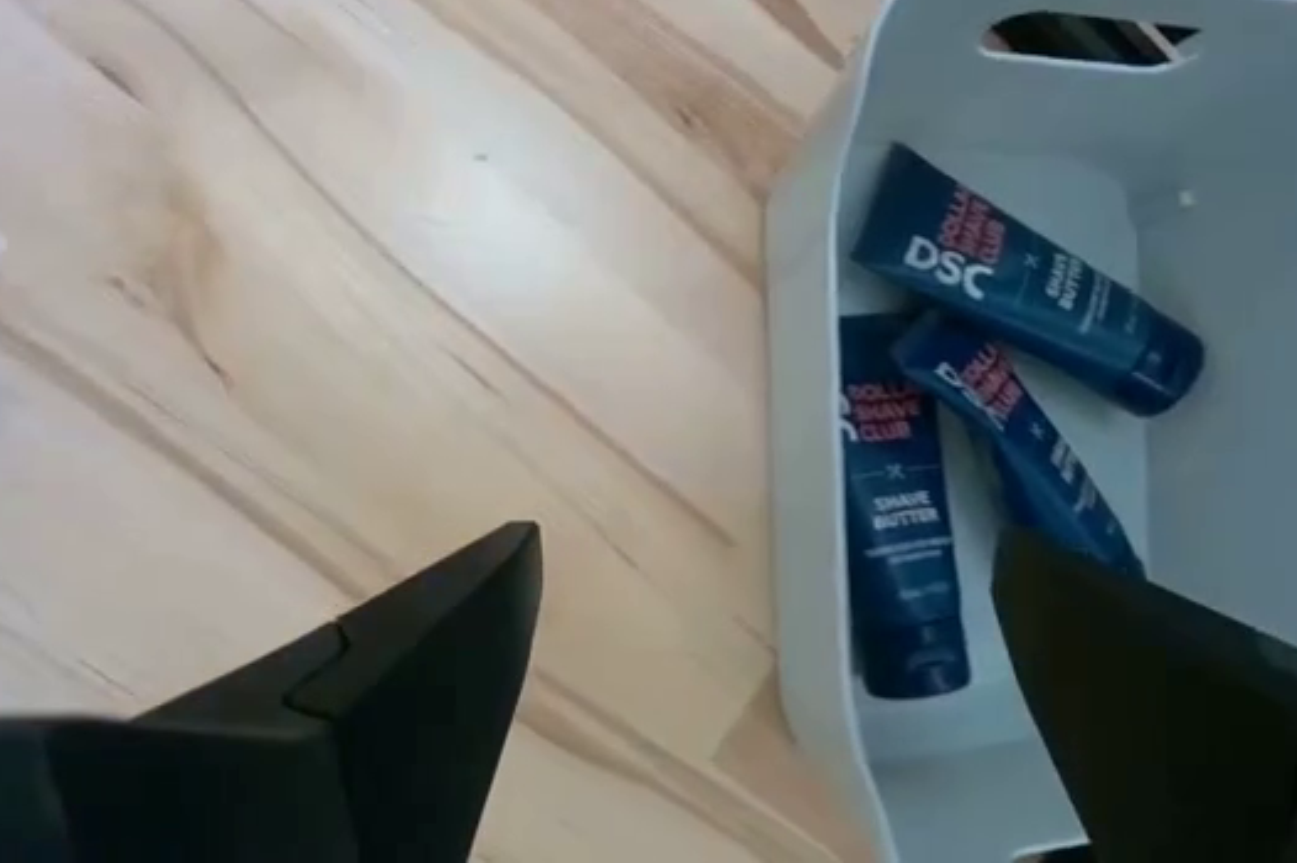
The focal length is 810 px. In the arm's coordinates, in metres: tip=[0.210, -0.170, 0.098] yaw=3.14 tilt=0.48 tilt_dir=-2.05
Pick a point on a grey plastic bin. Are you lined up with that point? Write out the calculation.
Grey plastic bin: pixel (1285, 368)
Spot straight below the gripper: (637, 518)
Offset right in the picture ≈ 0.163 m
Offset up in the picture ≈ 0.039 m
Picture right, in the arm's axes = (cos(yaw), sin(yaw)) = (cos(3.14), sin(3.14)) = (-1.000, 0.002)
Picture up, in the arm's axes = (-sin(yaw), cos(yaw)) = (-0.002, -1.000)
Move = offset right × picture right + offset up × picture up = 0.163 × (-1.000, 0.002) + 0.039 × (-0.002, -1.000) = (-0.163, -0.039) m
Goal = tip + move = (0.210, -0.170) + (-0.163, -0.039) = (0.047, -0.209) m
Length of the move = √((-0.163)² + (-0.039)²) = 0.168 m
Lined up (within 0.02 m)? 0.168 ≥ 0.02, so no
